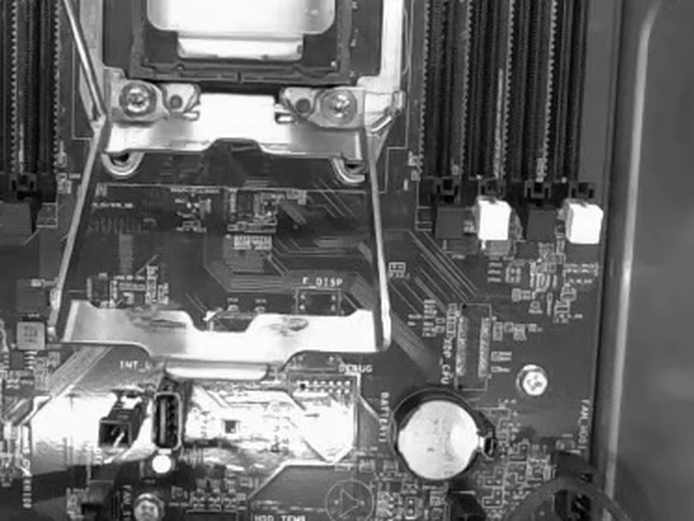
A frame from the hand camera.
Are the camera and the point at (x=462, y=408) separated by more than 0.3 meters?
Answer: No
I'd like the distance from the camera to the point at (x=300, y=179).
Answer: 0.177 meters
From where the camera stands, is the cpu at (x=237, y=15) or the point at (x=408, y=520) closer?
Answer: The cpu at (x=237, y=15)
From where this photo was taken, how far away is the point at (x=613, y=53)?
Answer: 0.180 meters
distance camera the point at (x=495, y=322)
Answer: 0.186 meters
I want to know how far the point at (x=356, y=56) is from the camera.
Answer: 0.174 meters
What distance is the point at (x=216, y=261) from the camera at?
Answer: 0.177 meters
